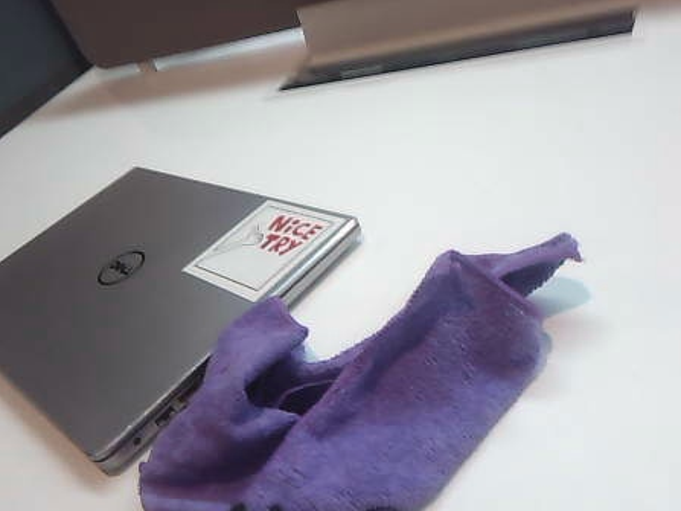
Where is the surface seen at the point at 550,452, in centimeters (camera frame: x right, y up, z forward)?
(9.3, -8.7, 30.8)

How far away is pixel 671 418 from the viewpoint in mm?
300

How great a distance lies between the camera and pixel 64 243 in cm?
61.5

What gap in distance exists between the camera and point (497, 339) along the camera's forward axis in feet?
1.10

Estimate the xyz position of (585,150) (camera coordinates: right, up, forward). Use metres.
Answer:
(0.167, 0.071, 0.478)

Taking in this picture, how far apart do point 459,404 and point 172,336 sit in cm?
20.0

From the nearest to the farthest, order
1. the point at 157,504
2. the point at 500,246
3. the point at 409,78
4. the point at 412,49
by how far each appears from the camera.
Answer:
1. the point at 157,504
2. the point at 500,246
3. the point at 409,78
4. the point at 412,49

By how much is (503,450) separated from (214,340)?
0.19 m

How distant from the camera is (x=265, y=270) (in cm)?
46.4

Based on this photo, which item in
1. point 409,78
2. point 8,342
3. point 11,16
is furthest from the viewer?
point 11,16

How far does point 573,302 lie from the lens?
372 millimetres

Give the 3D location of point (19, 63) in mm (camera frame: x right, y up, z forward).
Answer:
(-1478, 883, 3180)

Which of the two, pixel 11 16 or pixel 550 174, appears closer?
pixel 550 174

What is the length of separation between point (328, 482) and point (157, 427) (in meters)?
0.14

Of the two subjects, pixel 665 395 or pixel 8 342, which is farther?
pixel 8 342

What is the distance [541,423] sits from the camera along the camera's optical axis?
32.1 cm

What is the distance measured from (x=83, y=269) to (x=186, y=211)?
0.10m

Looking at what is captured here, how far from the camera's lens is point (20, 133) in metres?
1.02

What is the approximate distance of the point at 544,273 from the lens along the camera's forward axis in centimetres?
36.1

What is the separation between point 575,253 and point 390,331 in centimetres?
10.1

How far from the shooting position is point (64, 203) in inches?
29.35

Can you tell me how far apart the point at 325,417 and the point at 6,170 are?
752 mm

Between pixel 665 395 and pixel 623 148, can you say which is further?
pixel 623 148
